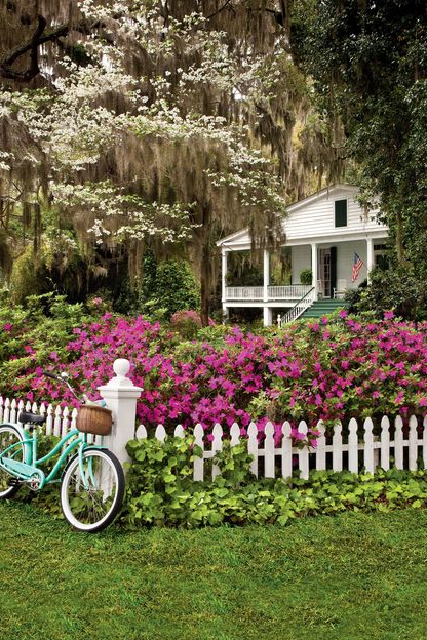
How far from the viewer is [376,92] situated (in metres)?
11.6

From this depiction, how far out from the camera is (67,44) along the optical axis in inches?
666

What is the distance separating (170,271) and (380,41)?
16.3m

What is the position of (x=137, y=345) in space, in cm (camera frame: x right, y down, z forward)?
(-67, 22, 648)

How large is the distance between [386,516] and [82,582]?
227cm

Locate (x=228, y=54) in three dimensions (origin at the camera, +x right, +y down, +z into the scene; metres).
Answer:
(0.34, -6.06, 16.80)

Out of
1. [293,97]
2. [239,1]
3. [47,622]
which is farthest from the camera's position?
[293,97]

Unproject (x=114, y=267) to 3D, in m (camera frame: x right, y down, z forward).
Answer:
(-3.18, -1.70, 23.66)

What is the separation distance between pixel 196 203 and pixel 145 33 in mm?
4943

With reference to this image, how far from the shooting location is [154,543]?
4527mm

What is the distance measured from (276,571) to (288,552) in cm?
32

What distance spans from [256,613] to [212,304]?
2513cm

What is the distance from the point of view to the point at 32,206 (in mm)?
17610

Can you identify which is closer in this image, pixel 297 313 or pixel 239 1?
pixel 239 1

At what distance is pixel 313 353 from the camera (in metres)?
6.04

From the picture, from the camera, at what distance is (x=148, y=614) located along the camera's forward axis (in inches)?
137

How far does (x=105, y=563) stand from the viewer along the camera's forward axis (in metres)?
4.20

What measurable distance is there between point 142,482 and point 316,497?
1.28 meters

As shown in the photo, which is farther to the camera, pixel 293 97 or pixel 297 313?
pixel 297 313

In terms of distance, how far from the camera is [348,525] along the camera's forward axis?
4902mm

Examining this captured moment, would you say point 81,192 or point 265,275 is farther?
point 265,275

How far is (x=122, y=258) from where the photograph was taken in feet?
74.7

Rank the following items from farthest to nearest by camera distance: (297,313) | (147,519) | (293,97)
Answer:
(297,313) > (293,97) > (147,519)
